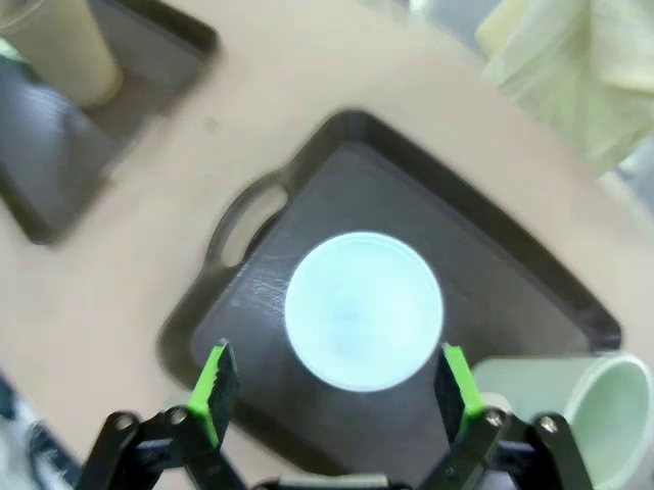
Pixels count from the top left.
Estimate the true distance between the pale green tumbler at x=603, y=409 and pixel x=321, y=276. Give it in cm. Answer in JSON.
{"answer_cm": 23.2}
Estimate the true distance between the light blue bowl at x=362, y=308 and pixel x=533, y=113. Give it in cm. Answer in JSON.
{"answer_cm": 31.4}
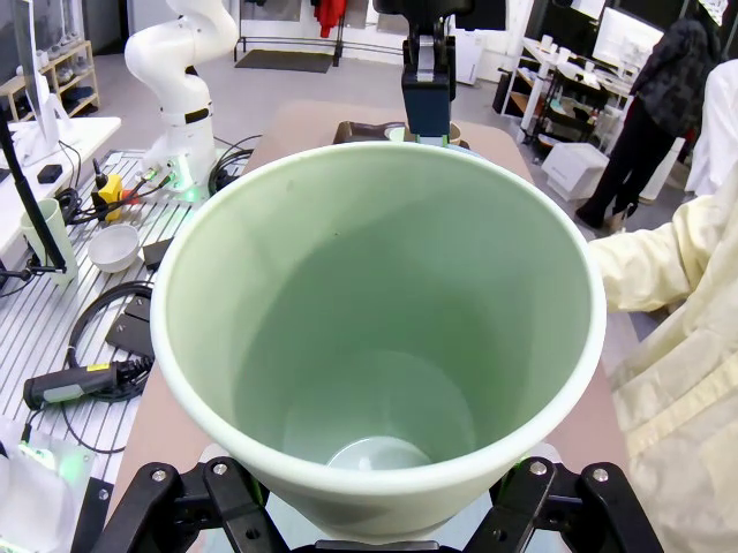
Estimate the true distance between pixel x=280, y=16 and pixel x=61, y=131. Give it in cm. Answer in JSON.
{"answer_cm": 333.9}
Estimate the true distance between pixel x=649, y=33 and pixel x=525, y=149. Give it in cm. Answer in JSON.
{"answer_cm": 136.9}
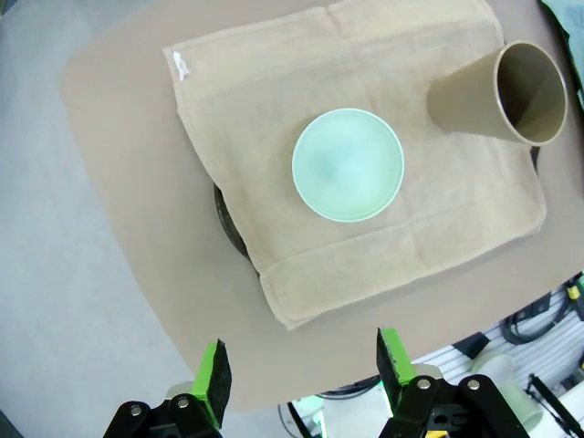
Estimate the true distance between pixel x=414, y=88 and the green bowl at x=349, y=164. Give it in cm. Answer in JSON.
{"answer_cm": 13.6}
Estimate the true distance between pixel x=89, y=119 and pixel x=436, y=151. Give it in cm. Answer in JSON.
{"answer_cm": 44.2}
